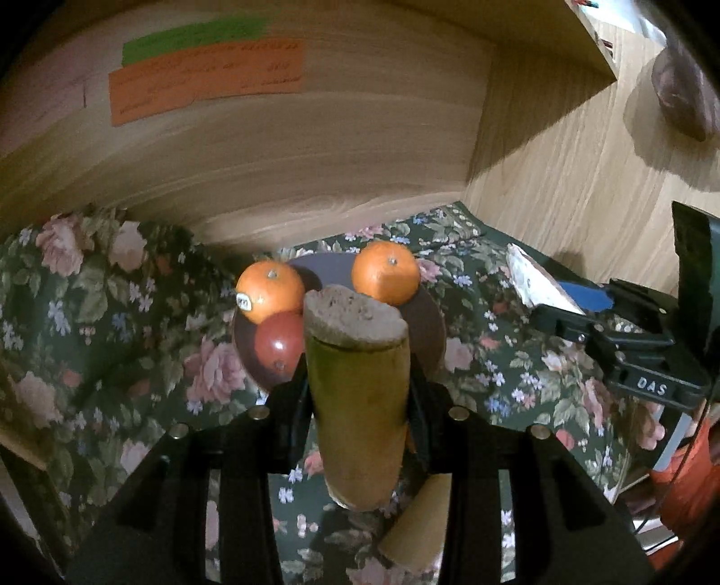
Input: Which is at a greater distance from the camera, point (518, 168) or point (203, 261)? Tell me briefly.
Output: Of the pair point (518, 168) and point (203, 261), the one farther out is point (518, 168).
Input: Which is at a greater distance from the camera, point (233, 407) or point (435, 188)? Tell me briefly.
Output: Of the pair point (233, 407) and point (435, 188), the one farther out is point (435, 188).
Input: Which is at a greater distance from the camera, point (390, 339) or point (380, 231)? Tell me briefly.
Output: Of the pair point (390, 339) and point (380, 231), the one farther out is point (380, 231).
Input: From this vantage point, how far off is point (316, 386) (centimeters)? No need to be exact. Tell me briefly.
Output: Point (316, 386) has a depth from the camera of 9 centimeters.
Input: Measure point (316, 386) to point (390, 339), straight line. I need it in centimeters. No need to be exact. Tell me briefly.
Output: Point (316, 386) and point (390, 339) sit about 3 centimeters from each other.
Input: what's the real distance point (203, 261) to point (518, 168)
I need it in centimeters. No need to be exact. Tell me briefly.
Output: Measured in 3D, the distance from point (203, 261) to point (518, 168) is 46 centimeters.
